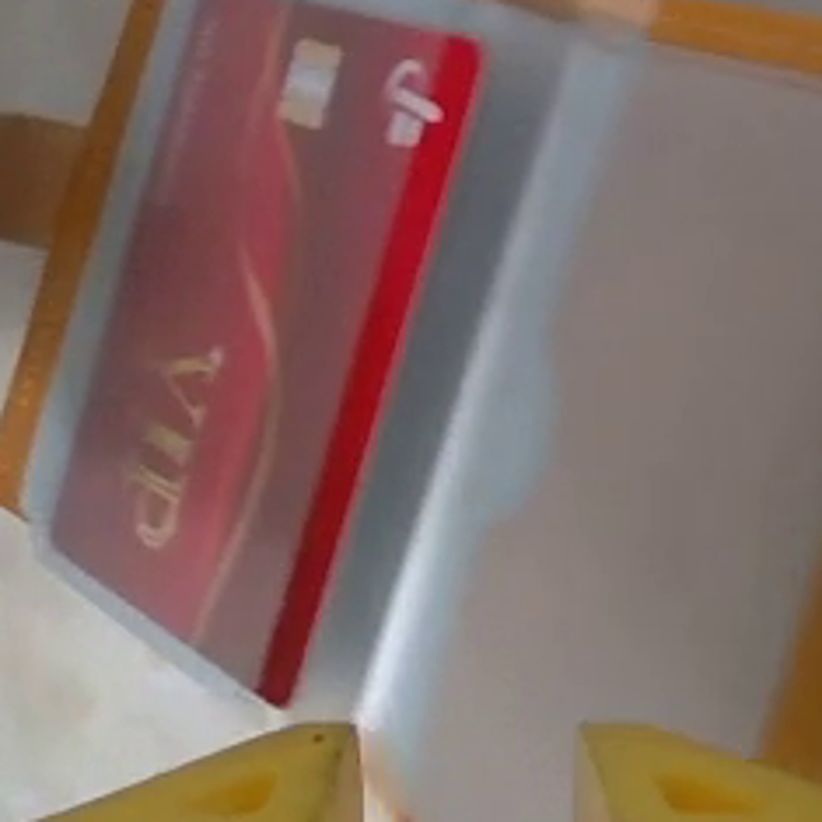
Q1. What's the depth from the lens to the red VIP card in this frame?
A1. about 17.8 cm

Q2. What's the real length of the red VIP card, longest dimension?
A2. about 8.5 cm

